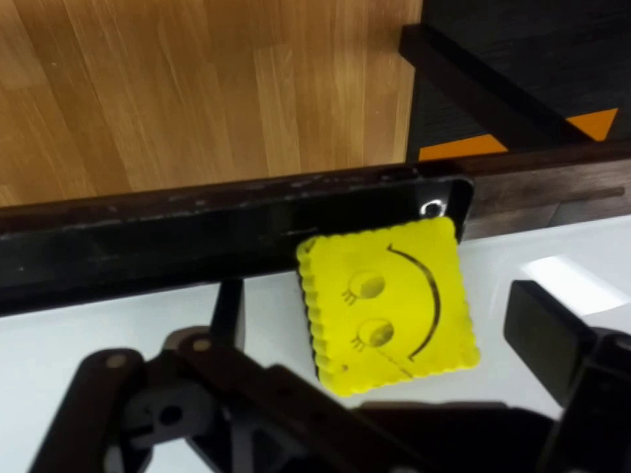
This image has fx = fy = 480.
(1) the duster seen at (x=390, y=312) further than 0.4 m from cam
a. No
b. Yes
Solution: a
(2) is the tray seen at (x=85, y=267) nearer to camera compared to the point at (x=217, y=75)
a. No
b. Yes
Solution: b
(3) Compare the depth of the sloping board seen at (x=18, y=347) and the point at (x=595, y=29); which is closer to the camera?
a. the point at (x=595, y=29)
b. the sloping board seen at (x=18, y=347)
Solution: b
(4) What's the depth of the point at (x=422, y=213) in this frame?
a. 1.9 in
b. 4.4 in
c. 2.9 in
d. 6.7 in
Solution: d
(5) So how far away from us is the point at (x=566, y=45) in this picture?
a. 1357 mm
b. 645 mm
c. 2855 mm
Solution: a
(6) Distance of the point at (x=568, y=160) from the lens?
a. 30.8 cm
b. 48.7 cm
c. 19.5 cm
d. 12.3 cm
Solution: c
